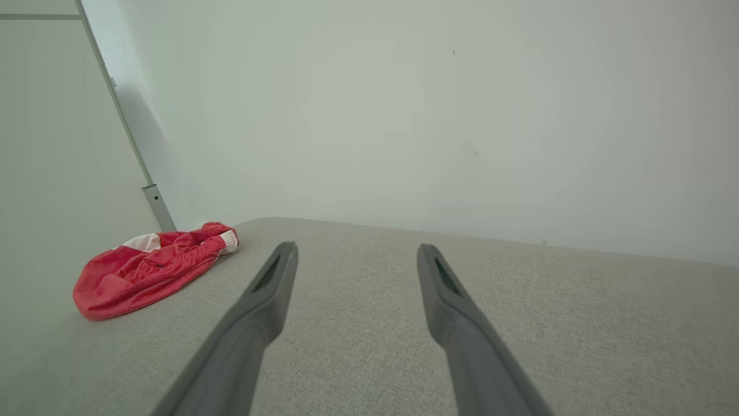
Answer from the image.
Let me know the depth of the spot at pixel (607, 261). roughly 11.6 in
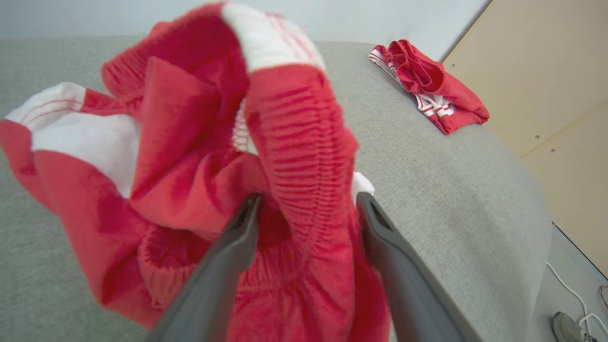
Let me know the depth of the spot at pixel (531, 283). roughly 9.0 in
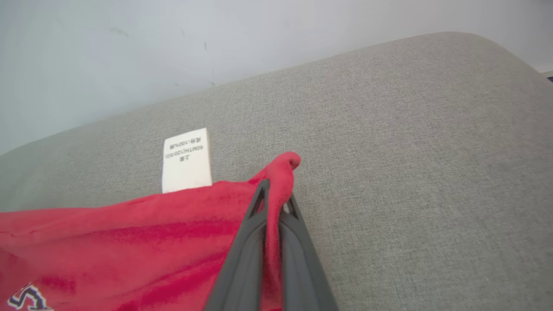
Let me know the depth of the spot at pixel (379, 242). roughly 5.9 in
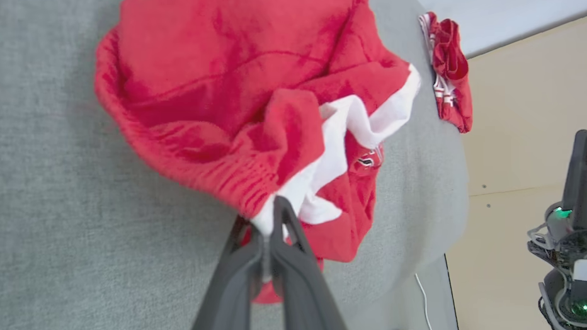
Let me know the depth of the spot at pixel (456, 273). roughly 59.3 in
